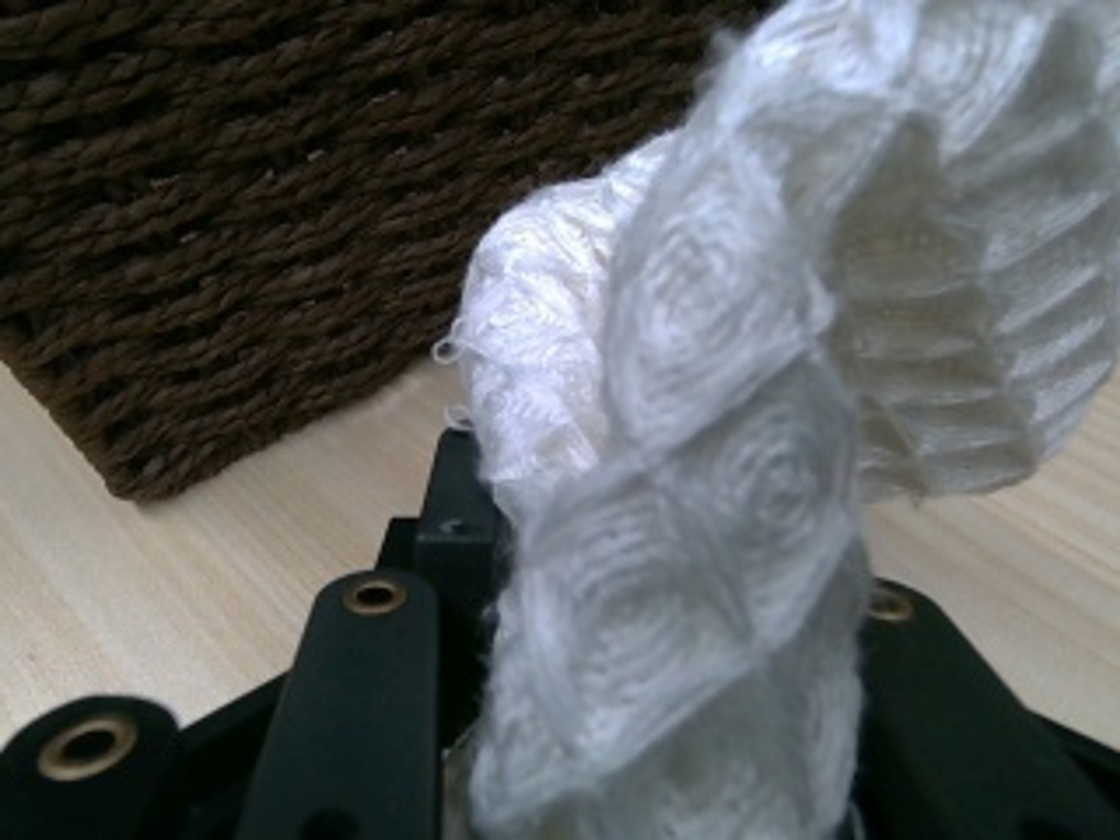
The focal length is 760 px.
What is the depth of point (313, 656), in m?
0.07
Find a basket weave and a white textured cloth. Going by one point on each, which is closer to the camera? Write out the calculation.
Basket weave: pixel (190, 183), depth ~ 14.1 cm
White textured cloth: pixel (792, 316), depth ~ 5.5 cm
Depths: 5.5 < 14.1
Closer: white textured cloth
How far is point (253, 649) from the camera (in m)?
0.16
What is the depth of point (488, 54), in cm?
15.9
